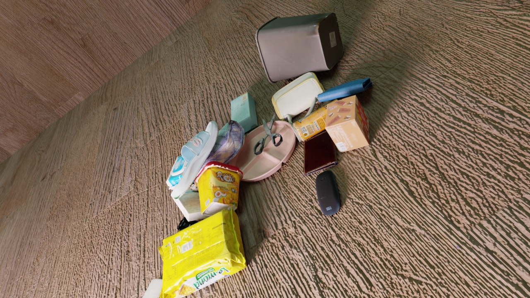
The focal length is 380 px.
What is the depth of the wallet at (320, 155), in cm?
99.1
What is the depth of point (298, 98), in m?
1.139
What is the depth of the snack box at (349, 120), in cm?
94.5
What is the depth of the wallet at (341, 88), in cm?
106.0
